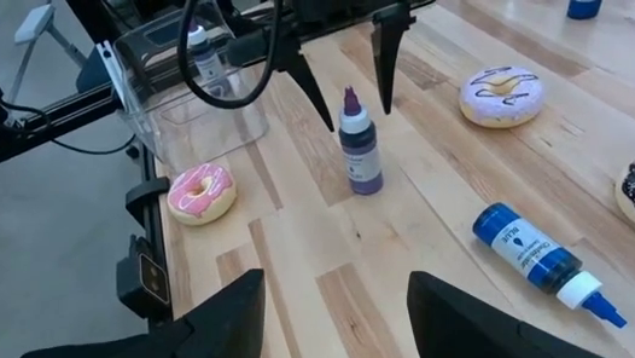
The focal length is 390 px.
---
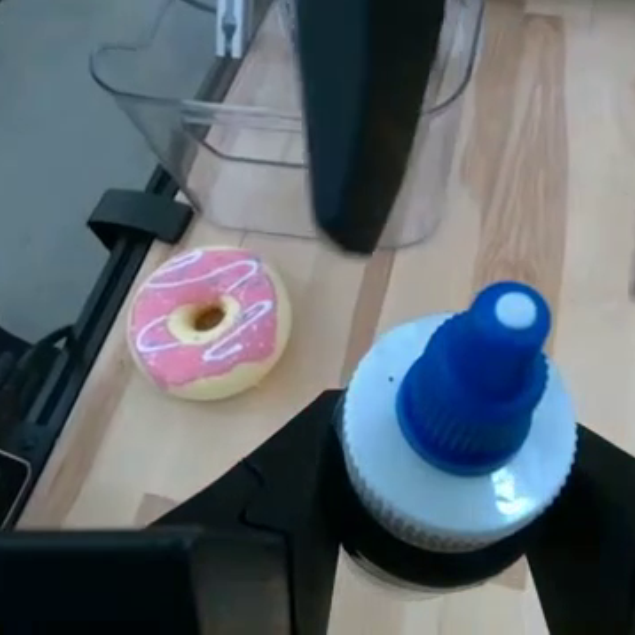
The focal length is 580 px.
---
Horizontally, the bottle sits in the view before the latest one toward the right.
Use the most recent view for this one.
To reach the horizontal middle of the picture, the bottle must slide left.
